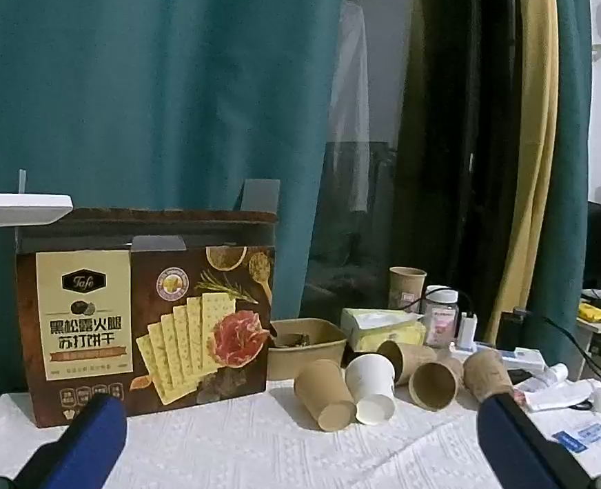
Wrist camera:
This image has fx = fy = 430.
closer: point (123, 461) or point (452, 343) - Point (123, 461)
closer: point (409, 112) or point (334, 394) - Point (334, 394)
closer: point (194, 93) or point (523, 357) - Point (194, 93)
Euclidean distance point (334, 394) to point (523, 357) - 0.43 meters
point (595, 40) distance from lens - 1.79 meters
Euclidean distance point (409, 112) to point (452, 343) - 0.96 meters
